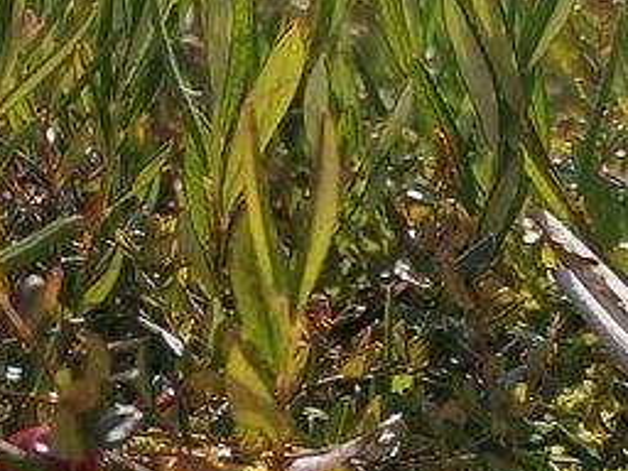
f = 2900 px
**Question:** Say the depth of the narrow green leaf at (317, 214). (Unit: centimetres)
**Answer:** 39.6 centimetres

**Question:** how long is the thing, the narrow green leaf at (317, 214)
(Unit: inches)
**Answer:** 1.1 inches

